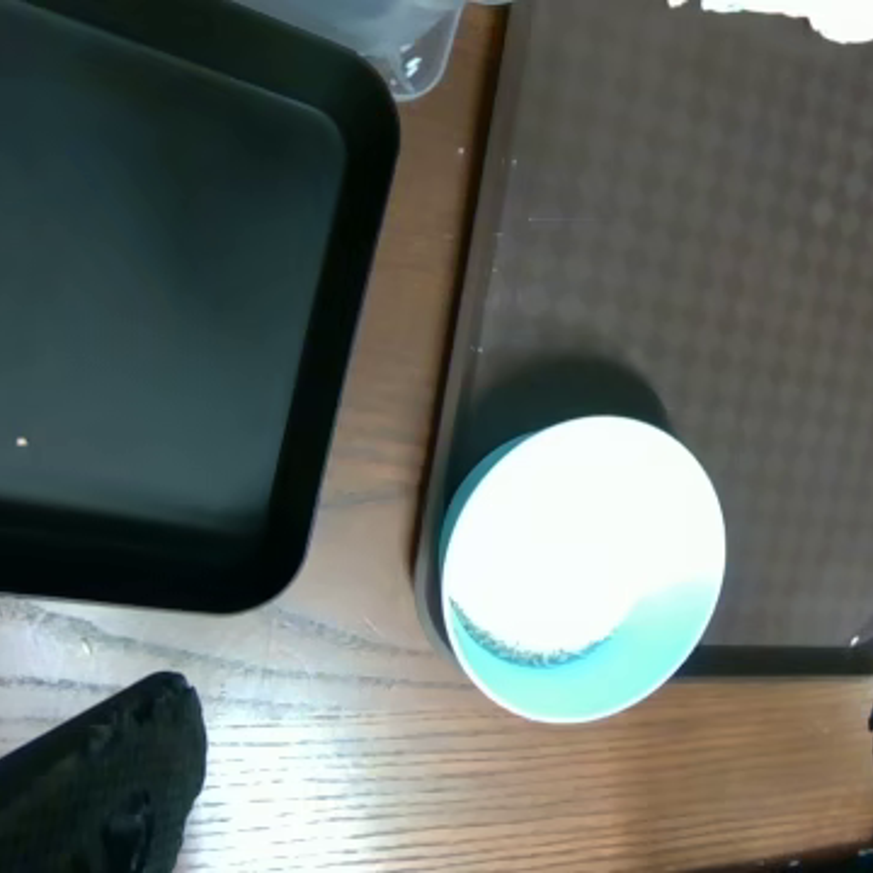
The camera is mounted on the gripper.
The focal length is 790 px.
the small green bowl_width - 116 mm
the small green bowl or the black tray in front - the black tray
